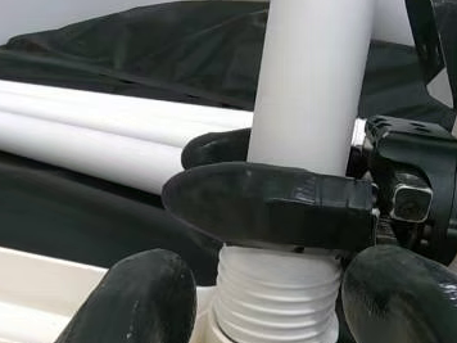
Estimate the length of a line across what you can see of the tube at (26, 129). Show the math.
Actual size ~ 2.8 cm
Opposite edges: (21, 154), (29, 117)
Apparent size = sqrt((29 - 21)**2 + (154 - 117)**2) = 38 px
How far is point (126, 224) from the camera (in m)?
0.325
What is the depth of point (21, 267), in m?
0.233
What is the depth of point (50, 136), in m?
0.372
